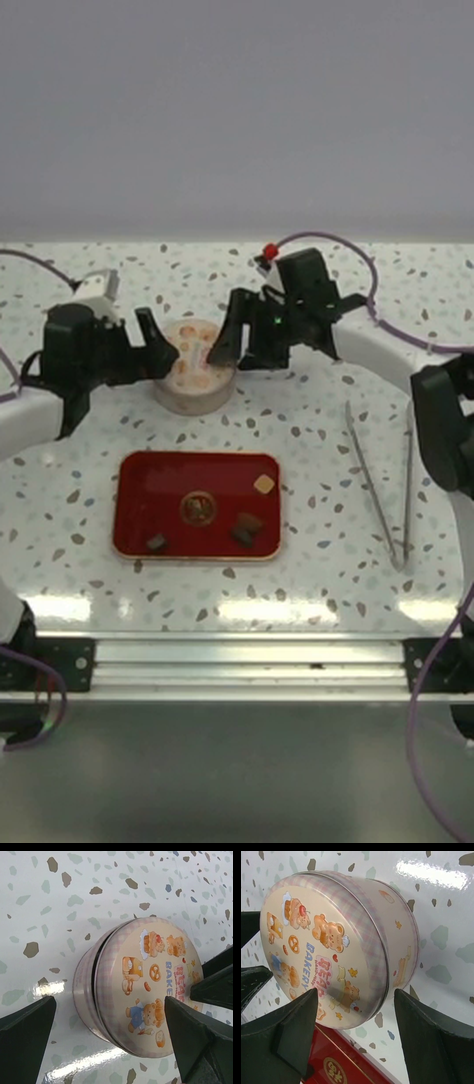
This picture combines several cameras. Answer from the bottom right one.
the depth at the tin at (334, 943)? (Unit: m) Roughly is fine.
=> 0.13 meters.
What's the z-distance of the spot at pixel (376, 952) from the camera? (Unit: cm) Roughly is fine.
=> 12 centimeters.
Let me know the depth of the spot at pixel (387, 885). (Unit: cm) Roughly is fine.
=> 18 centimeters.
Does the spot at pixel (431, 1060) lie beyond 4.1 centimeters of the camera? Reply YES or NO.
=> YES.
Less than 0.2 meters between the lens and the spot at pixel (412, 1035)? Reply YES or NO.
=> YES.
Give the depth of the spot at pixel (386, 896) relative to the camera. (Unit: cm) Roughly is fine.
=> 16 centimeters.
